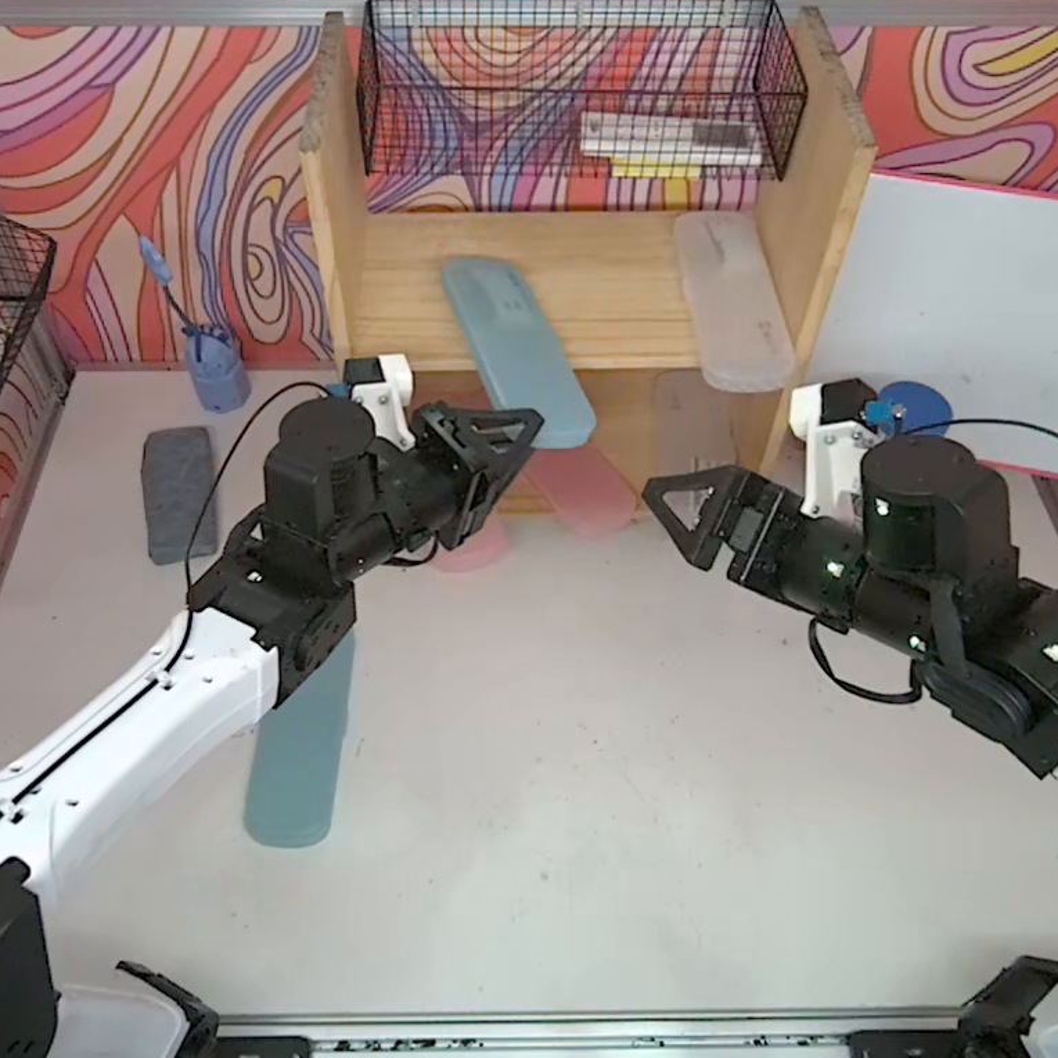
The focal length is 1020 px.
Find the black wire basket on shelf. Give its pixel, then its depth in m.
(580, 58), 0.982 m
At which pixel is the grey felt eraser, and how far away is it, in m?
(177, 460), 1.105 m
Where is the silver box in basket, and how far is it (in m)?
(636, 141), 0.833 m
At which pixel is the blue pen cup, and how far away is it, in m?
(219, 357), 1.127 m
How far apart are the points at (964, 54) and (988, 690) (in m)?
0.733
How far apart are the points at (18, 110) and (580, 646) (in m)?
0.764
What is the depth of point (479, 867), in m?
0.859
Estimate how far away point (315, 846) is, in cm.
87.6
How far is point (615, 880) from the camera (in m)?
0.852
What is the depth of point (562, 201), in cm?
111.4
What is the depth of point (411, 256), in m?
0.935
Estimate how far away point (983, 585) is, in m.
0.524
